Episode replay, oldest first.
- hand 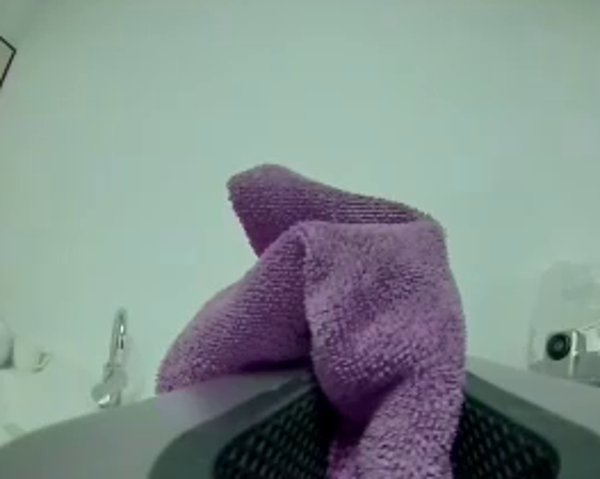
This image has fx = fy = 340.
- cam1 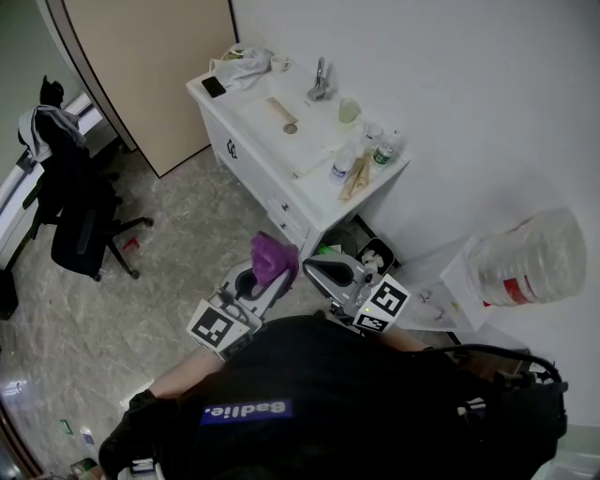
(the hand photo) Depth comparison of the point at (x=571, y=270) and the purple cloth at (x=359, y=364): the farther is the point at (x=571, y=270).
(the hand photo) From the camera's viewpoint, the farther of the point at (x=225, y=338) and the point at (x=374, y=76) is the point at (x=374, y=76).
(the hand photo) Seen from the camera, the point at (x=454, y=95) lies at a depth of 0.876 meters.
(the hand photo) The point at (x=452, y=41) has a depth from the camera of 0.902 meters.
